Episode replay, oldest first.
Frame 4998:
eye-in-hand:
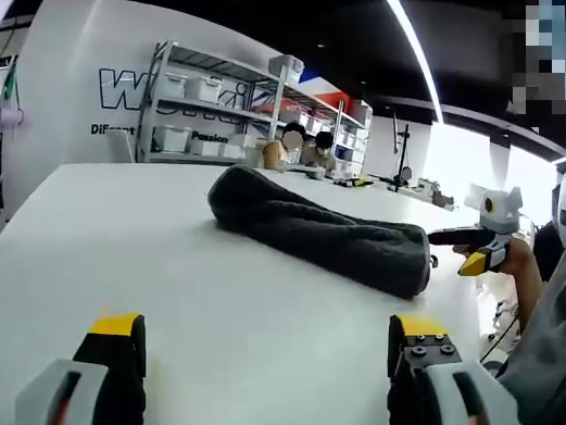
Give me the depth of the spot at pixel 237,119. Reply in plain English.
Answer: Roughly 3.0 m from the viewpoint.
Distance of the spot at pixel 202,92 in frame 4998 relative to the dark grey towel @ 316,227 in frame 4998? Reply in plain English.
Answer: My estimate is 2.1 m.
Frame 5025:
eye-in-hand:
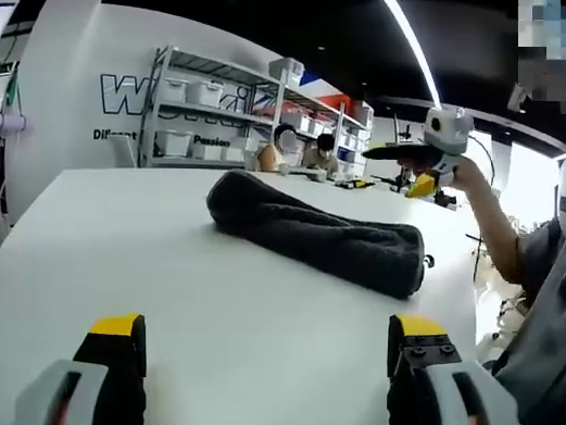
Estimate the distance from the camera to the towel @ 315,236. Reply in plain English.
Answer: About 0.3 m from the camera.
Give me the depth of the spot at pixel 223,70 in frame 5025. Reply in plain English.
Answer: I'd say 2.2 m.
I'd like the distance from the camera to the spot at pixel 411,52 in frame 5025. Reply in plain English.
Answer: 2.5 m from the camera.
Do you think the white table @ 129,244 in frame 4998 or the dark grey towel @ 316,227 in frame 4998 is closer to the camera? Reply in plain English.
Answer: It looks like the white table is nearer.
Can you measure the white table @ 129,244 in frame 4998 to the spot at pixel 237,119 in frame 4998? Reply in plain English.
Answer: They're about 3.1 m apart.
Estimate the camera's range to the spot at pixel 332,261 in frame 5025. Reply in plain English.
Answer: Approximately 0.3 m.
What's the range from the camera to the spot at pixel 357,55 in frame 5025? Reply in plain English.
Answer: It's roughly 3.0 m from the lens.
